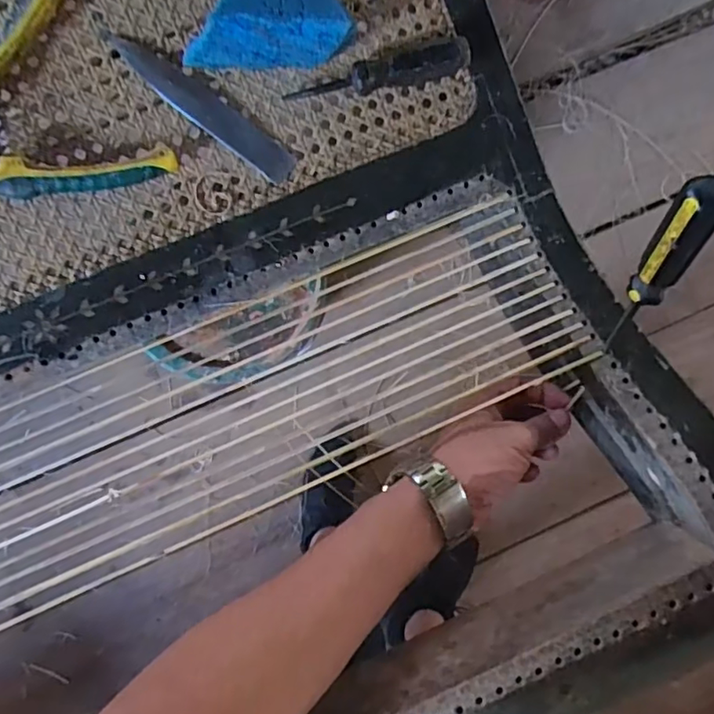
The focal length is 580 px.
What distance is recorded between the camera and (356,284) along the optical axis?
43.1 centimetres

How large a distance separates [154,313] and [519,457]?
10.77 inches

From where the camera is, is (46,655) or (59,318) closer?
(59,318)

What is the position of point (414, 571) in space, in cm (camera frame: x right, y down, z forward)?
(3.7, 13.7, 37.1)

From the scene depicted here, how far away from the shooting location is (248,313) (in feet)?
1.381

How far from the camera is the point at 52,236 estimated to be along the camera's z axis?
1.301ft

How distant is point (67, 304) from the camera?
40.5 cm

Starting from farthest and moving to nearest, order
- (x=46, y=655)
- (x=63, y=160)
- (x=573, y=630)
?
(x=46, y=655) → (x=63, y=160) → (x=573, y=630)

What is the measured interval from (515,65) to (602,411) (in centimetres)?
101.3

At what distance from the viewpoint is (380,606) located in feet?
1.169

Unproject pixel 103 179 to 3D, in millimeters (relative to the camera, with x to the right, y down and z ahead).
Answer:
(-166, -117, 380)

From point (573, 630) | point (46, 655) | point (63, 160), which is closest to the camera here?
point (573, 630)

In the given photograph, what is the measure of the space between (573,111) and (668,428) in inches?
40.43

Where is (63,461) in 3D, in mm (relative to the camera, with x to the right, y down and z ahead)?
(-208, 74, 410)

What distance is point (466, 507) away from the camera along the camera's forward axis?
1.252ft

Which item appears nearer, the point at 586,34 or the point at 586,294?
the point at 586,294

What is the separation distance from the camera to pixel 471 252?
438 millimetres

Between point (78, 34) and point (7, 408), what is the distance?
259 mm

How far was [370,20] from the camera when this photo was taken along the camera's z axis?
40.7 cm

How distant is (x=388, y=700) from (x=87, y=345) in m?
0.304

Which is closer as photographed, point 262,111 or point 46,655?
point 262,111

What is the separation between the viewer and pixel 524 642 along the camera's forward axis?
0.340m

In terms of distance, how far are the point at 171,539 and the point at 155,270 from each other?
0.606ft
